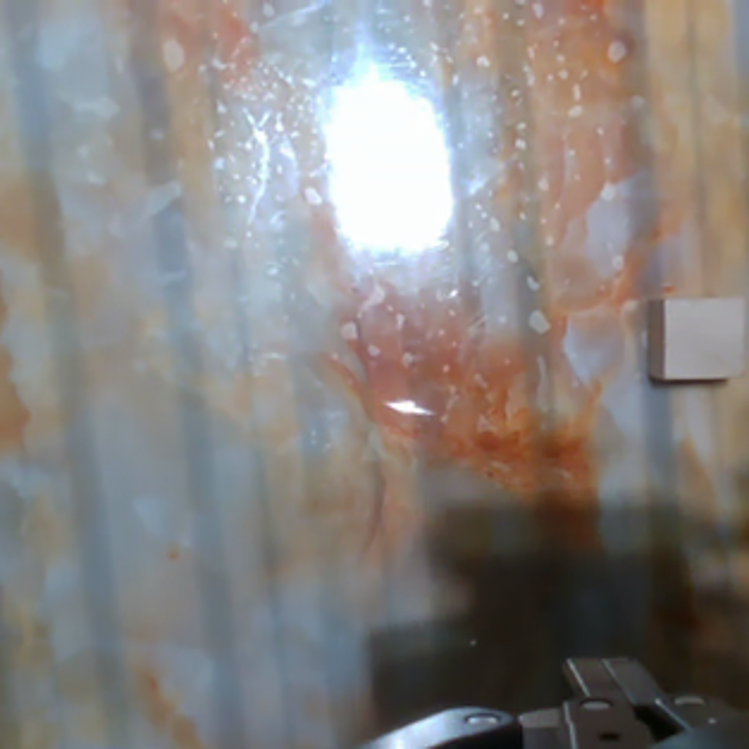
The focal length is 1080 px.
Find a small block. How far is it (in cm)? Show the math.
Location: (697, 325)
Edge pixels: (650, 339), (745, 339)
Span in pixels = 745 − 650 = 95 px
Real span ≈ 3.4 cm
Distance = focal length × real span ÷ span in pixels = 1080 × 3.4 ÷ 95 = 38.7 cm
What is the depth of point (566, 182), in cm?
41.4
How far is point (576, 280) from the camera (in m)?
0.419
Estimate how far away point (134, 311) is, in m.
0.418
